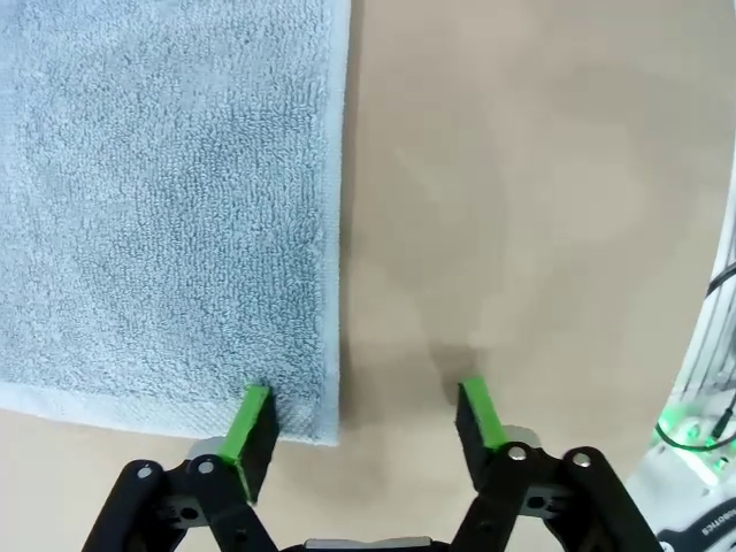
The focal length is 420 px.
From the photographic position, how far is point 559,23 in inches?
4.14

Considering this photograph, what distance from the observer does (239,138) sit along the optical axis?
11.5 cm

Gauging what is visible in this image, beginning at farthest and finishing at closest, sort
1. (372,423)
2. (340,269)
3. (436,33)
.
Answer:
(372,423) > (340,269) > (436,33)

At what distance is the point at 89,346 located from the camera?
0.138 meters

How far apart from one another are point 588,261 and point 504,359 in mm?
47

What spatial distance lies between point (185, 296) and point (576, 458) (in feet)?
0.423

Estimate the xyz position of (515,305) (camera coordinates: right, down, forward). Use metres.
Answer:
(0.052, 0.008, 0.140)

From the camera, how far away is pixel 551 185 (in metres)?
0.125

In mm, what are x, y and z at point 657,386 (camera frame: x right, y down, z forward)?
(137, 49, 160)

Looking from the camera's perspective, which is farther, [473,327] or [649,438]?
[649,438]

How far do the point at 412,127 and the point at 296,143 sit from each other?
0.034 meters

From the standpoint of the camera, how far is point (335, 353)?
14.3 centimetres

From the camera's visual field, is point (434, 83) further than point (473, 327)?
No

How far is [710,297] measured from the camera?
30.7cm

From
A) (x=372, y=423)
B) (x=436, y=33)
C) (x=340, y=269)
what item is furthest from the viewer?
(x=372, y=423)

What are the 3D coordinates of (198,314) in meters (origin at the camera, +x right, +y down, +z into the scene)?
(-0.057, 0.011, 0.134)

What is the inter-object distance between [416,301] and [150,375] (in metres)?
0.104

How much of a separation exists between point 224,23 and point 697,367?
0.484m

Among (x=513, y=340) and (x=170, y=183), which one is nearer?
(x=170, y=183)

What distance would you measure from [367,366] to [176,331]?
0.226ft

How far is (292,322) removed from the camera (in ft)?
0.451

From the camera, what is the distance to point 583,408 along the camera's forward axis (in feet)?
0.526

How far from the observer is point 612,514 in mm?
73
